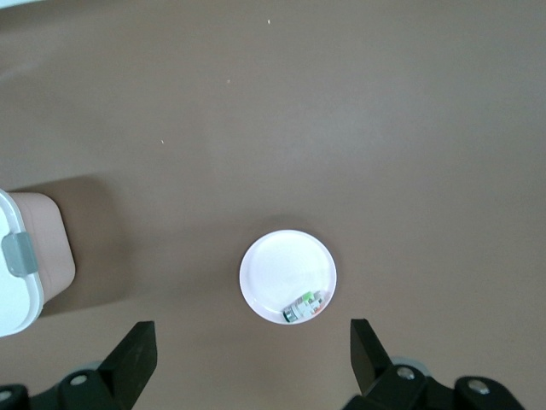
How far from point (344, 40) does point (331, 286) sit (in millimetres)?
455

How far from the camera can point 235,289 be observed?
649mm

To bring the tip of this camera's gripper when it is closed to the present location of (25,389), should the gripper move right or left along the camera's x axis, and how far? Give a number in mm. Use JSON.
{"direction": "left", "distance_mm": 66}

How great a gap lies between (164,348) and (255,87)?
54.3cm

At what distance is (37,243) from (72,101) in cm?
27.0

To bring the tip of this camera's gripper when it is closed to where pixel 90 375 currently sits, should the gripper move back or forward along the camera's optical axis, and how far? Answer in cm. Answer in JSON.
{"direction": "back", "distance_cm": 5.6}

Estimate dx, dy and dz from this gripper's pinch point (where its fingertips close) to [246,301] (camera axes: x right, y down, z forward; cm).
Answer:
(-4.6, 12.9, 48.8)

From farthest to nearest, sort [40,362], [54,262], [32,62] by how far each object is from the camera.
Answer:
[40,362] > [32,62] > [54,262]

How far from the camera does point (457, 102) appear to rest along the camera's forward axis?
0.603m

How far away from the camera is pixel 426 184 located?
2.034 ft

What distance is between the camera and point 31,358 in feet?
2.205

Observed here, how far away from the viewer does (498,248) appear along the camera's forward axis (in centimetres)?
63.0

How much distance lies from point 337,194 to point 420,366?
38.6 centimetres

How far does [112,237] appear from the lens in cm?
64.2

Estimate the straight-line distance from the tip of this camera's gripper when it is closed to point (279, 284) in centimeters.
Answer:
48.5

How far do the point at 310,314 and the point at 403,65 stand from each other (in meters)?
0.492

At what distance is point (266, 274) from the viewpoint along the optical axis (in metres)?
0.637

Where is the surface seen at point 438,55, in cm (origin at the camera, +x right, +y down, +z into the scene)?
(29.8, -27.3, 59.4)

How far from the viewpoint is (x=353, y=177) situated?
2.038ft

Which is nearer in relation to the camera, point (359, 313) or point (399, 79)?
point (399, 79)

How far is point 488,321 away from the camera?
2.120 feet

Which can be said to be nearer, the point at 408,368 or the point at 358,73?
the point at 408,368

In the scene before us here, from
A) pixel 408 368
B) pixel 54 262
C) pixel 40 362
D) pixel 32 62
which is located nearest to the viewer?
pixel 408 368

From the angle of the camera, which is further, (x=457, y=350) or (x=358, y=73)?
(x=457, y=350)

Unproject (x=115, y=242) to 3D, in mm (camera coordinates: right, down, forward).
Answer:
(-312, 70, 643)

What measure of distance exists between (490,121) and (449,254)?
26.0 centimetres

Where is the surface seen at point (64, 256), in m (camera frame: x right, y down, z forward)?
(-0.390, 0.093, 0.606)
